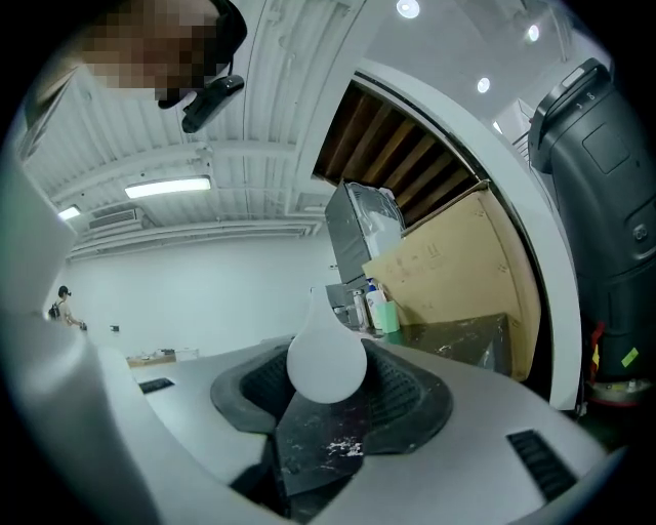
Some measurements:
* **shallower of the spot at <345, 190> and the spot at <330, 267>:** The spot at <345, 190>
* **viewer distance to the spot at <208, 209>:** 2.2 metres
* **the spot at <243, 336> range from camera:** 2.1 metres
